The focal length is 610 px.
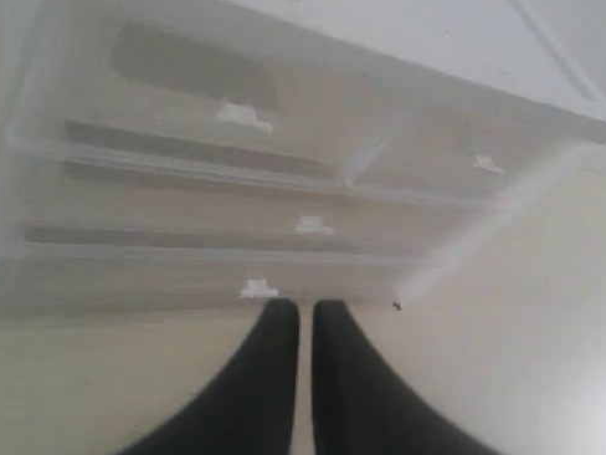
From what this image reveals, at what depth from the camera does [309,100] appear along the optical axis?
11.03 inches

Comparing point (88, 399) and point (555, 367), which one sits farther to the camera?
point (555, 367)

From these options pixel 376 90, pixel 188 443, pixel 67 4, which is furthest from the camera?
pixel 376 90

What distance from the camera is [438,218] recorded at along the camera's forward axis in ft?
1.400

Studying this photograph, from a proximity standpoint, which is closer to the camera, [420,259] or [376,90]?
[376,90]

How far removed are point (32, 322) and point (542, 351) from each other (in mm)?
461

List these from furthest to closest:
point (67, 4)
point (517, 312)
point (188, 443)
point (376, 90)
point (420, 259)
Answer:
point (517, 312), point (420, 259), point (376, 90), point (67, 4), point (188, 443)

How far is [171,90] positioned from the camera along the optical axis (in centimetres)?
25.4

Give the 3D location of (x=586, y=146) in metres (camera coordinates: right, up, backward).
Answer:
(0.189, 0.054, -0.402)

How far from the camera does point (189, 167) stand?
29.8 centimetres

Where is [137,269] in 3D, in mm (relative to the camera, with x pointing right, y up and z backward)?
(-93, -23, -350)

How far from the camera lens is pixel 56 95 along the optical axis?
24.0 cm

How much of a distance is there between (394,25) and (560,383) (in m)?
0.421

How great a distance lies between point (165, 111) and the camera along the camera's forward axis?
264 mm

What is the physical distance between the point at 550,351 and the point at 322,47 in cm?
46.9

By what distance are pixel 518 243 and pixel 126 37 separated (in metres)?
0.596

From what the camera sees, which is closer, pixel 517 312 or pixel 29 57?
pixel 29 57

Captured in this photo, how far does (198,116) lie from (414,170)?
0.479ft

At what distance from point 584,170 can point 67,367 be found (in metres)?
0.875

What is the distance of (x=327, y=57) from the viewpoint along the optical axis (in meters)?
0.256

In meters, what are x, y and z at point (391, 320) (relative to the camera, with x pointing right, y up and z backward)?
(0.075, -0.078, -0.518)

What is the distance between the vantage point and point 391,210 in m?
0.395

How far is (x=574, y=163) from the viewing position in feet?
1.379
